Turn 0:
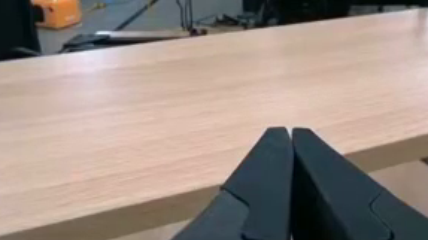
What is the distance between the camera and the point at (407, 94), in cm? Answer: 24.9cm
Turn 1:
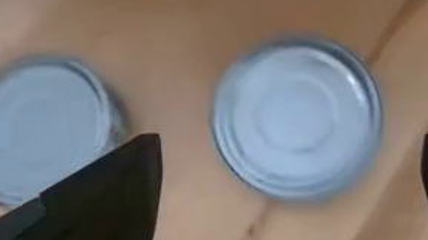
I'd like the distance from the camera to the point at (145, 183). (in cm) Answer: 9.5cm
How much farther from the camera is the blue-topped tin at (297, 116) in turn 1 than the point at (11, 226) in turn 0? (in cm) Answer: 8.1cm
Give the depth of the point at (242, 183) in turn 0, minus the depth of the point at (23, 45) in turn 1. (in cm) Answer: -24.5cm
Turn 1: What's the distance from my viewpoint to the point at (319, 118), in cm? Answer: 24.8cm
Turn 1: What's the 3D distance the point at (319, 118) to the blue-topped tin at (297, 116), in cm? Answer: 1.1cm
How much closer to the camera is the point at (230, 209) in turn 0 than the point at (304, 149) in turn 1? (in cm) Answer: 17.6cm
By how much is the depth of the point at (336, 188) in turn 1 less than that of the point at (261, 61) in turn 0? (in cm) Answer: 6.2cm
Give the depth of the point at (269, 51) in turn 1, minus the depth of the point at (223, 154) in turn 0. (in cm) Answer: 5.5cm
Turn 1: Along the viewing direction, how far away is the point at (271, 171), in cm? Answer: 24.5cm
